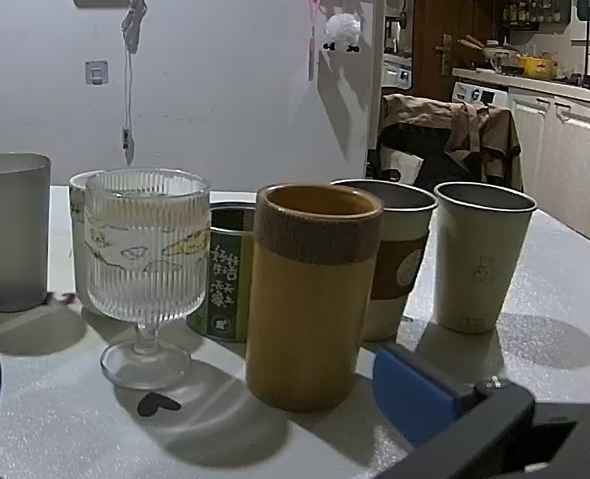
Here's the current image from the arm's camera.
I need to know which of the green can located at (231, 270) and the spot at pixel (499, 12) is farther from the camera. Looks like the spot at pixel (499, 12).
